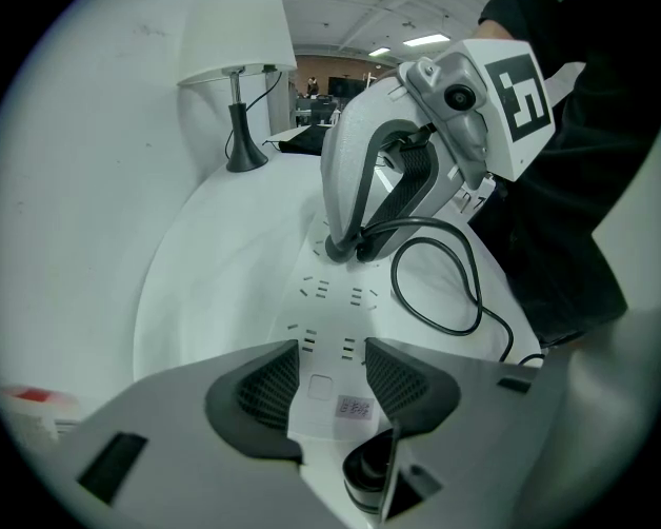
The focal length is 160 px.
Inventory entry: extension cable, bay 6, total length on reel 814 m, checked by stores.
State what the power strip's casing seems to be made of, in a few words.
Hard, smooth plastic
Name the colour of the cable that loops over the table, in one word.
Black
What's the camera depth reading for pixel (329, 154)? No need to be exact.
3 inches
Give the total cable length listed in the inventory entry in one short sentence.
The total cable length listed is 814 m.
What is the distance between the camera and pixel (417, 158)? No need to be exact.
4 inches
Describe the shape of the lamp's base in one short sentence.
The lamp's base is flared, widening toward the bottom.
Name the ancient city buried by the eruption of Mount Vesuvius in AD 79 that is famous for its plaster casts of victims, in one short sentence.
The city was Pompeii.
